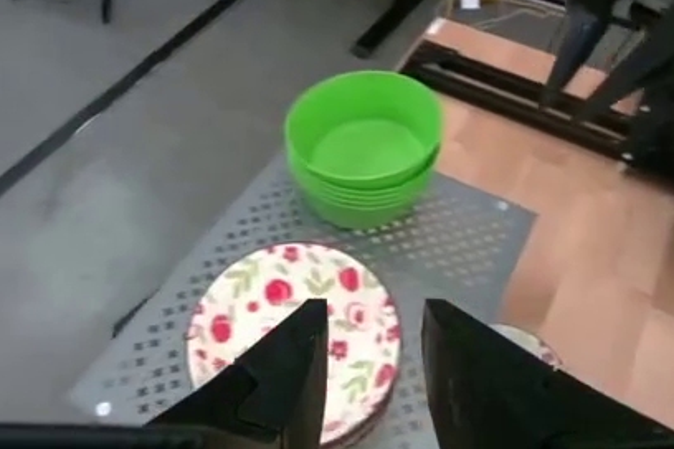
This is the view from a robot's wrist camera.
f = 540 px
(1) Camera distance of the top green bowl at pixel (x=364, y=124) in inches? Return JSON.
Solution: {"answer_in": 18.3}
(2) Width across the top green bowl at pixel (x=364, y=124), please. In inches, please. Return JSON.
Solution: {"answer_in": 4.9}
